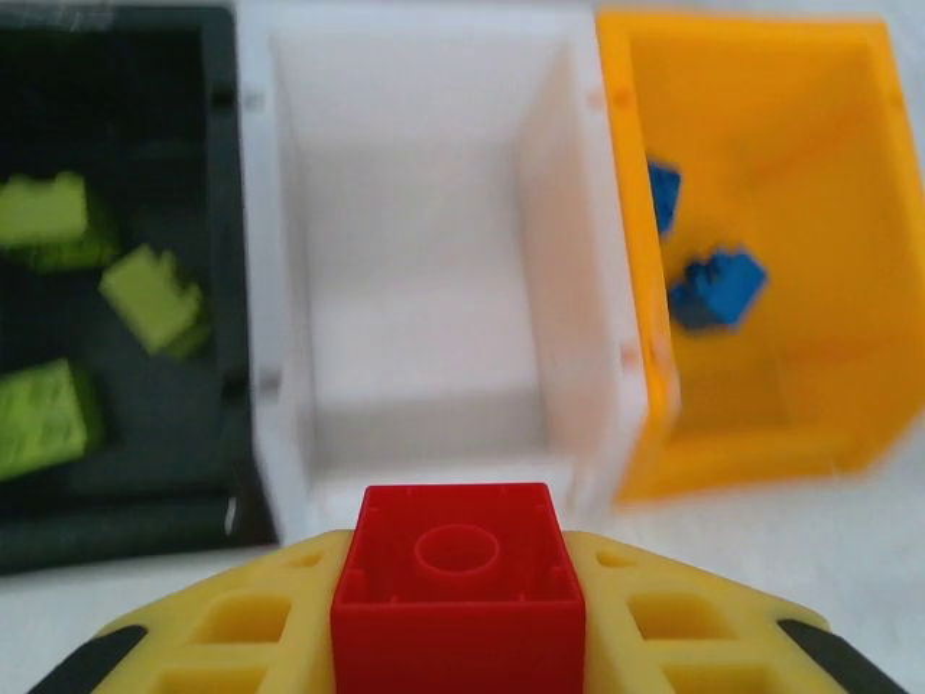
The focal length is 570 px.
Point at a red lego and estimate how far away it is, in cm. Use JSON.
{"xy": [470, 618], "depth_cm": 6.4}
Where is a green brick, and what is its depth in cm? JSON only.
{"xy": [49, 412], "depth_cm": 20.4}
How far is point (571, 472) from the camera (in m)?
0.208
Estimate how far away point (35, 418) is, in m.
0.203
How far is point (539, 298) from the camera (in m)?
0.251
